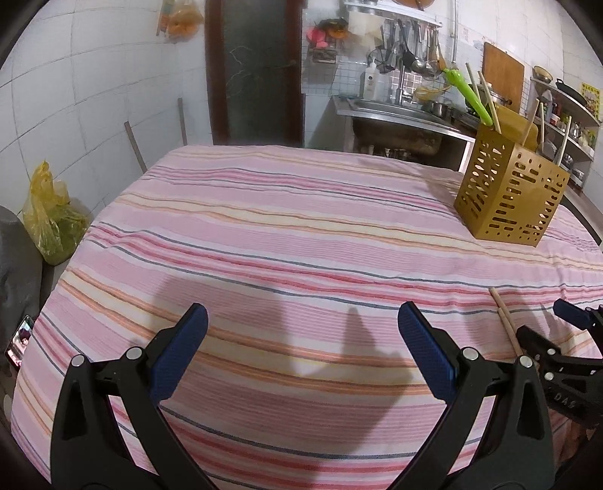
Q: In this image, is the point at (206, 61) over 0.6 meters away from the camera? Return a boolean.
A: true
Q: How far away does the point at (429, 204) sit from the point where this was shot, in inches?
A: Approximately 10.5 inches.
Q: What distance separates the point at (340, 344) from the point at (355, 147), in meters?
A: It comes to 1.069 meters.
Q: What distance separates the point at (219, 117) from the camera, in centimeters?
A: Roughly 138.5 centimeters from the viewpoint.
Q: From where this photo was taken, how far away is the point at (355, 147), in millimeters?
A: The camera is 1043 millimeters from the point at (355, 147).
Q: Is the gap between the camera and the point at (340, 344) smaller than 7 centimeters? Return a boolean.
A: false
